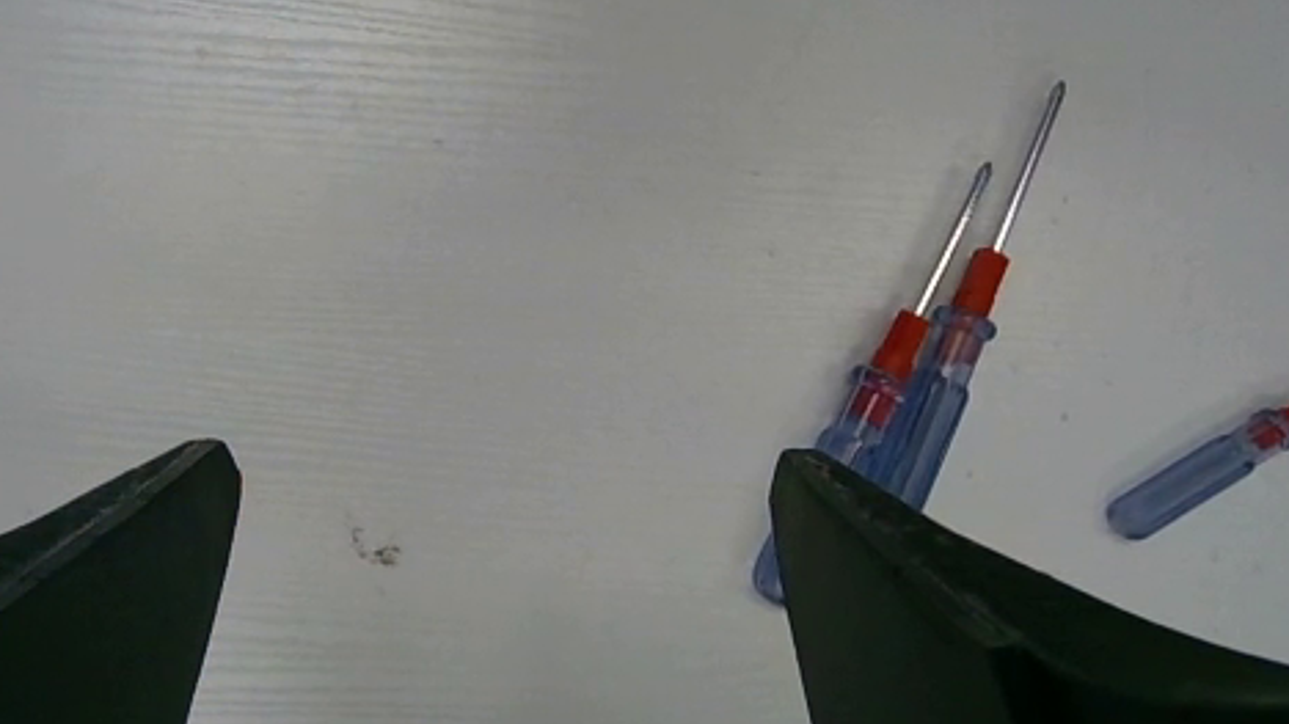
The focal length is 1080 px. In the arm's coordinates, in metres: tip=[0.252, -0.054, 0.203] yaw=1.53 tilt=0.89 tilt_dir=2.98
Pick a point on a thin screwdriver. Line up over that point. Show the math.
Thin screwdriver: pixel (1265, 436)
Spot straight below the gripper: (432, 397)
Offset right in the picture ≈ 0.283 m
Offset up in the picture ≈ -0.013 m
Picture right, in the arm's axes = (cos(yaw), sin(yaw)) = (cos(1.53), sin(1.53)) = (0.041, 0.999)
Picture up, in the arm's axes = (-sin(yaw), cos(yaw)) = (-0.999, 0.041)
Move = offset right × picture right + offset up × picture up = 0.283 × (0.041, 0.999) + (-0.013) × (-0.999, 0.041) = (0.025, 0.282) m
New position = tip + move = (0.252, -0.054) + (0.025, 0.282) = (0.277, 0.228) m
Length of the move = √(0.025² + 0.282²) = 0.283 m
Lined up to begin with (within 0.02 m)? 0.283 ≥ 0.02, so no
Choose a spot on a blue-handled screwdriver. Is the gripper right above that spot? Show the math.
Blue-handled screwdriver: pixel (935, 403)
Spot straight below the gripper: (432, 397)
Offset right in the picture ≈ 0.160 m
Offset up in the picture ≈ -0.001 m
Picture right, in the arm's axes = (cos(yaw), sin(yaw)) = (cos(1.53), sin(1.53)) = (0.041, 0.999)
Picture up, in the arm's axes = (-sin(yaw), cos(yaw)) = (-0.999, 0.041)
Move = offset right × picture right + offset up × picture up = 0.160 × (0.041, 0.999) + (-0.001) × (-0.999, 0.041) = (0.008, 0.160) m
New position = tip + move = (0.252, -0.054) + (0.008, 0.160) = (0.260, 0.106) m
Length of the move = √(0.008² + 0.160²) = 0.160 m
Lined up (within 0.02 m)? 0.160 ≥ 0.02, so no
